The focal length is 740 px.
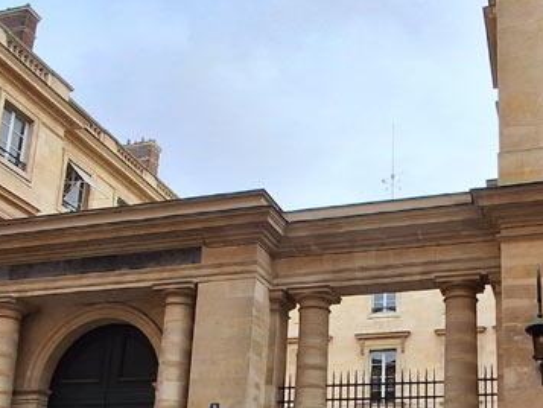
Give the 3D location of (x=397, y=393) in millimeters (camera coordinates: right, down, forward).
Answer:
(4194, 6278, 23740)

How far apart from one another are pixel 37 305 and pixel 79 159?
1252 centimetres

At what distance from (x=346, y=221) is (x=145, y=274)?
3.67 meters

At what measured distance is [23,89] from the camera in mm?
24119

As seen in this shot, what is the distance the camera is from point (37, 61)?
24.9 metres

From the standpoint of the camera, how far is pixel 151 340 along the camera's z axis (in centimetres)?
1360

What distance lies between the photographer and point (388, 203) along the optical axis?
12.5 m

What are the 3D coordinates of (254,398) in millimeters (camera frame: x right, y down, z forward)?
(-250, 3172, 11917)

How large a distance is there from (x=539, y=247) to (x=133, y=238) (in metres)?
6.94

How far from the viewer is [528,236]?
11.0 metres

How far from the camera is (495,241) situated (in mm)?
11600

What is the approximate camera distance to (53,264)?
14.2 m

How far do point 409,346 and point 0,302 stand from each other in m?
15.3

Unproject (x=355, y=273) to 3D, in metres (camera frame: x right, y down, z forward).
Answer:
(1.44, 1.19, 12.44)

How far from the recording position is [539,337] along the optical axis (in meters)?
9.92

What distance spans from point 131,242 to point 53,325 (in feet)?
8.21

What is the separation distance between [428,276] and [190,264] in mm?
4075

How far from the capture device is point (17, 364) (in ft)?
47.4
